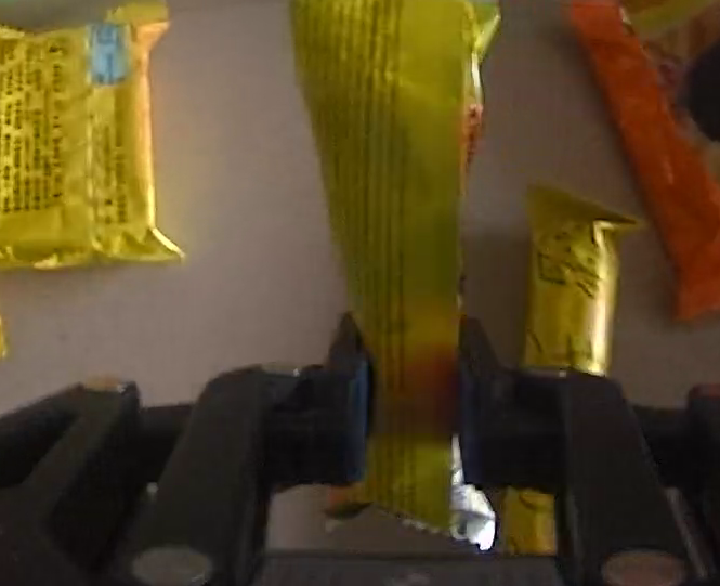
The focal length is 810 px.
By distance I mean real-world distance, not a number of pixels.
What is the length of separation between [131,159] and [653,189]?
0.531 ft

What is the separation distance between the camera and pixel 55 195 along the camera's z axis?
0.695 ft

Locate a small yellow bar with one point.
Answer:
(572, 291)

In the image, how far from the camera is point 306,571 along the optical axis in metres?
0.07

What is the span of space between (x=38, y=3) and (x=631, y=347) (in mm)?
218

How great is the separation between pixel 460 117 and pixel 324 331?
11.4 centimetres

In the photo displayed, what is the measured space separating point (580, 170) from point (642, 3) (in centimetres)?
11.1

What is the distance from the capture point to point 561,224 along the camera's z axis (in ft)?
0.74

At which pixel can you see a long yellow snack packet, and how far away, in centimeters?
(393, 140), 12.9 centimeters

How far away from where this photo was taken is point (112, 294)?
0.743 ft

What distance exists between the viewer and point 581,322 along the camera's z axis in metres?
0.21

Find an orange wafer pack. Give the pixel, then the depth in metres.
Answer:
(669,183), 0.243 metres

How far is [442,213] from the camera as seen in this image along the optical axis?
0.424 ft

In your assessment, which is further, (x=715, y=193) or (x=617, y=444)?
(x=715, y=193)

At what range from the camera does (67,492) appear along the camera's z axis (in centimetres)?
7.6

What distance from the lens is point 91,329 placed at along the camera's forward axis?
223 mm

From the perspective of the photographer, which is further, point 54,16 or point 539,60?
point 539,60

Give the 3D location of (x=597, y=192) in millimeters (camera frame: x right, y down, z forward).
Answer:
(77, -32, 254)

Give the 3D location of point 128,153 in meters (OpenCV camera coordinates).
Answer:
(-0.066, -0.038, 0.218)

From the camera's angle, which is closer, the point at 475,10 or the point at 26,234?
the point at 475,10
